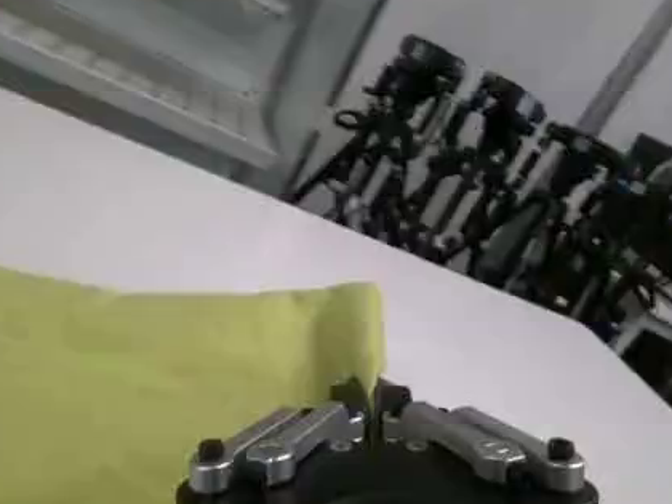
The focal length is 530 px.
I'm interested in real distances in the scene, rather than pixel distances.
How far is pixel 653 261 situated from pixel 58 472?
194.1 cm

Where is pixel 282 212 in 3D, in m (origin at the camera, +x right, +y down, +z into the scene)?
(-0.059, -0.044, 0.582)

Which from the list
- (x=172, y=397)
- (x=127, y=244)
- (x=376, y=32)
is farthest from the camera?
(x=376, y=32)

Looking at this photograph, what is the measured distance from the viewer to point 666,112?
6.212ft

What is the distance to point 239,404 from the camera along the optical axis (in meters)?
0.28

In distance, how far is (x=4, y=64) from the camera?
109.0 cm

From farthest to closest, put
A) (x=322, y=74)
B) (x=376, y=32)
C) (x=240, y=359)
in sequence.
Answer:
(x=376, y=32)
(x=322, y=74)
(x=240, y=359)

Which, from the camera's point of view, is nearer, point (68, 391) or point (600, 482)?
point (68, 391)

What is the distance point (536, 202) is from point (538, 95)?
1.646 ft

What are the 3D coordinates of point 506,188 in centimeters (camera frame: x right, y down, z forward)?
(48.8, -18.3, 151.8)

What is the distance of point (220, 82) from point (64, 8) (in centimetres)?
35.3

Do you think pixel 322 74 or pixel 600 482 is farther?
pixel 322 74

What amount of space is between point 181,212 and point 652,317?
4.868ft

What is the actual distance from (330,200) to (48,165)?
40.89 inches

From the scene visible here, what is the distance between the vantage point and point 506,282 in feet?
4.67

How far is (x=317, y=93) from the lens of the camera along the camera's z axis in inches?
36.72

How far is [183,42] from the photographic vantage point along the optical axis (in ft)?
4.03

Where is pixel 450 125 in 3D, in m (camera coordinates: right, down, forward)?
(0.262, -0.289, 1.218)

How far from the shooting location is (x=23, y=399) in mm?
220

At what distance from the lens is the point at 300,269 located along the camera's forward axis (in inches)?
18.65

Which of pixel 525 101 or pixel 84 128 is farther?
pixel 525 101

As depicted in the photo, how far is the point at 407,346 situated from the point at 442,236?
3.426ft

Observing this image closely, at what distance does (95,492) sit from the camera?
0.662ft
